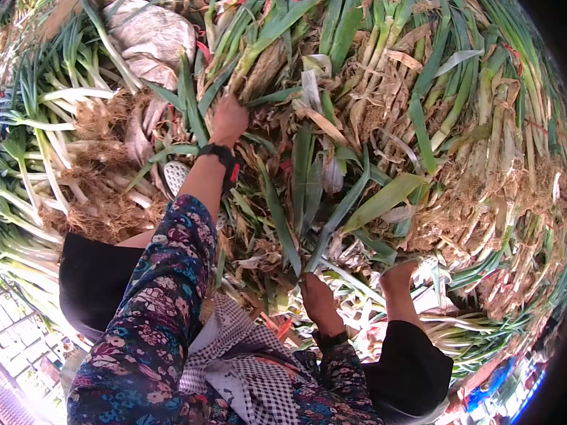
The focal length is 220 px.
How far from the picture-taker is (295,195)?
1.661ft

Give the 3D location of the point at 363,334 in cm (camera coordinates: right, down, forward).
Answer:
(32.2, 46.0, 71.4)

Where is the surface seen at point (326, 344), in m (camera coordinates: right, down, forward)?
(0.099, 0.274, 0.397)

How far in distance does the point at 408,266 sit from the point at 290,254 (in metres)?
0.365

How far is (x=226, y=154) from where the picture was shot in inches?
14.30

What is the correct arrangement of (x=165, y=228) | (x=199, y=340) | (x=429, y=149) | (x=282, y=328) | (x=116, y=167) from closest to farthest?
(x=165, y=228) → (x=199, y=340) → (x=429, y=149) → (x=116, y=167) → (x=282, y=328)

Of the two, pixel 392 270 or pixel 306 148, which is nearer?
pixel 306 148

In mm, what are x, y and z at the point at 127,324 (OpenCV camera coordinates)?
(-141, 108, 148)

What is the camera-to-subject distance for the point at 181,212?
0.889 feet

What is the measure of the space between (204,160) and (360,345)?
85.7 centimetres

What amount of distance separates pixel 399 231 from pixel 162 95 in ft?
2.308

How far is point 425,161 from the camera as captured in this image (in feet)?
1.328

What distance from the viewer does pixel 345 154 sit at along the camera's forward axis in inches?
16.06

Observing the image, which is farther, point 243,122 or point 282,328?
point 282,328

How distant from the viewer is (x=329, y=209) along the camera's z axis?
0.554 meters

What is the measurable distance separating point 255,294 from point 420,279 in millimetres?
551

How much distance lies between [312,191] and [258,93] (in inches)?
10.73

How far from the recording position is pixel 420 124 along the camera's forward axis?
0.391m

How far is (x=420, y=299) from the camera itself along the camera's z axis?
2.210 feet

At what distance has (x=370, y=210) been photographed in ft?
1.501

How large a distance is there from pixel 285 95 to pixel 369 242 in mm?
396

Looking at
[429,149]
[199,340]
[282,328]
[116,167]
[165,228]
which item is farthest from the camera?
[282,328]

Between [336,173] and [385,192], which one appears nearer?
[385,192]
